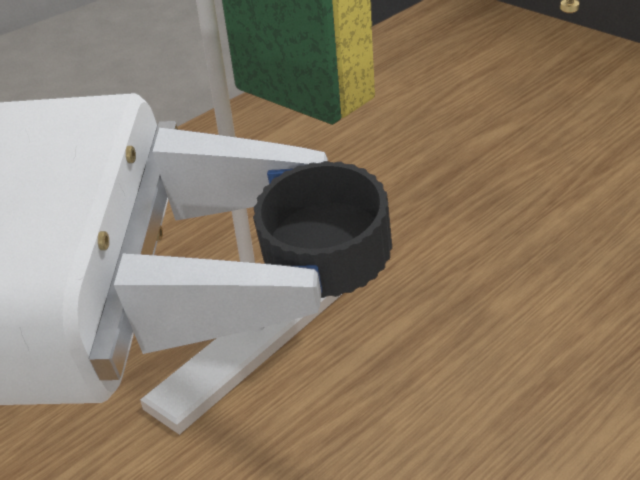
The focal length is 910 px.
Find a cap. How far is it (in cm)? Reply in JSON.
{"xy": [325, 221], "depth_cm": 25.9}
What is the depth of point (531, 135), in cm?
70.4
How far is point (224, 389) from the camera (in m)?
0.510
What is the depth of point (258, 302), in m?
0.230
